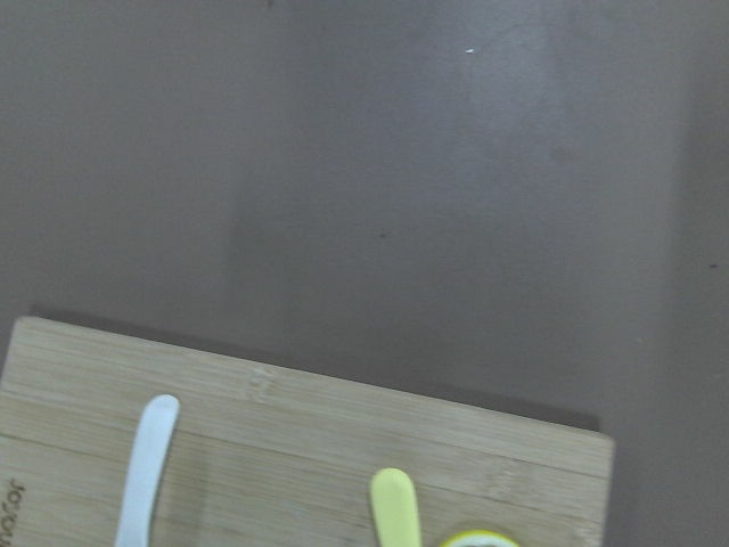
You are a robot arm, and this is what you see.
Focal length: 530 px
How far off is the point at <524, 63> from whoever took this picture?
30.7 centimeters
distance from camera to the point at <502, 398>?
28.8 centimeters
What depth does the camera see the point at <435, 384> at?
29.0 centimeters
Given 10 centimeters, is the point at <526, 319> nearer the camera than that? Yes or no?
No
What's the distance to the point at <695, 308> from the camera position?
28.7 centimeters
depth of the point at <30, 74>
32.3 centimeters
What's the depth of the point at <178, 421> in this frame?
27.9 centimeters
